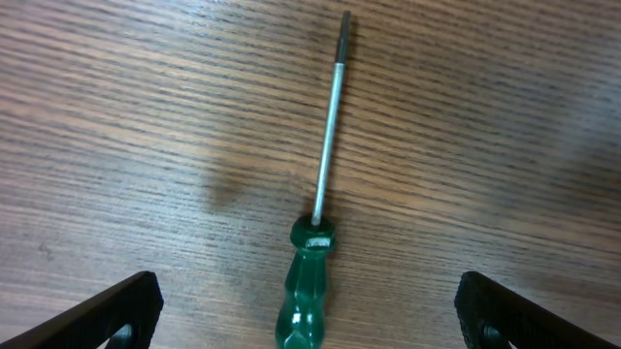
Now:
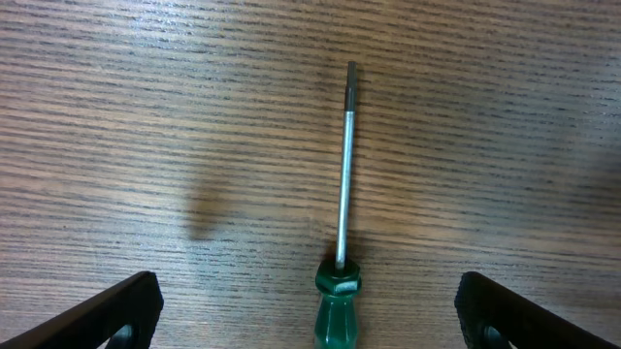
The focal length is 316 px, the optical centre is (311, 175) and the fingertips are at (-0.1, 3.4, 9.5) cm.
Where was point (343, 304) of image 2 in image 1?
[315, 259]
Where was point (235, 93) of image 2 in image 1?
[227, 34]
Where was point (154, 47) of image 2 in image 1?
out of view
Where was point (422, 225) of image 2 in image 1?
[402, 192]
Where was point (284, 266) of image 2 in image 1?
[262, 219]
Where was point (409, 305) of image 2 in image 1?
[381, 272]
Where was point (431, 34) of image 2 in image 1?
out of view
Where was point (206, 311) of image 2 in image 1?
[182, 257]
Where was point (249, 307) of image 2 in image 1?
[224, 257]
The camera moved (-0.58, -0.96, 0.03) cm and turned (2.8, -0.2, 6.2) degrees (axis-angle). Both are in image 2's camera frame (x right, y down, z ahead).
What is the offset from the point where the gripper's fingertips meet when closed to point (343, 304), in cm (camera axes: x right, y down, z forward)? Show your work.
Same point in image 1: (315, 259)
Lens distortion: small
With the camera's turn undone = (315, 259) rotated by (-2.8, 0.2, -6.2) degrees = (326, 275)
Disparity in y = 275 − 304 = -29 px
Pixels from centre = 275 − 175 = 100 px
Depth = (focal length × move down − pixels from centre × move ahead) ÷ disparity = (316 × (-0.96) − 100 × 0.03) ÷ (-29) = (-303.36 − 3) ÷ (-29) = -306.36 ÷ (-29) = 10.6 cm
Right of the camera = (x − centre x) × depth ÷ focal length = (343 − 311) × 10.6 ÷ 316 = 1.1 cm
Down from the camera = (y − centre y) × depth ÷ focal length = (304 − 175) × 10.6 ÷ 316 = 4.3 cm
From the fingertips = (right, down, depth) − fingertips = (1.1, 4.3, 10.6) − (-0.1, 3.4, 9.5) = (1.2, 0.9, 1.1) cm
Would the fingertips close on that exact spot? maybe
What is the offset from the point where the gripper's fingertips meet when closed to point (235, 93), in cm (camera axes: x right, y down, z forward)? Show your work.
Same point in image 1: (227, 34)
Lens distortion: small
With the camera's turn undone = (227, 34) rotated by (-2.8, 0.2, -6.2) degrees = (216, 62)
Disparity in y = 62 − 93 = -31 px
Pixels from centre = 62 − 175 = -113 px
Depth = (focal length × move down − pixels from centre × move ahead) ÷ disparity = (316 × (-0.96) − (-113) × 0.03) ÷ (-31) = (-303.36 − (-3.39)) ÷ (-31) = -299.97 ÷ (-31) = 9.7 cm
Right of the camera = (x − centre x) × depth ÷ focal length = (235 − 311) × 9.7 ÷ 316 = -2.3 cm
Down from the camera = (y − centre y) × depth ÷ focal length = (93 − 175) × 9.7 ÷ 316 = -2.5 cm
From the fingertips = (right, down, depth) − fingertips = (-2.3, -2.5, 9.7) − (-0.1, 3.4, 9.5) = (-2.2, -5.9, 0.2) cm
Would the fingertips close on that exact spot? no
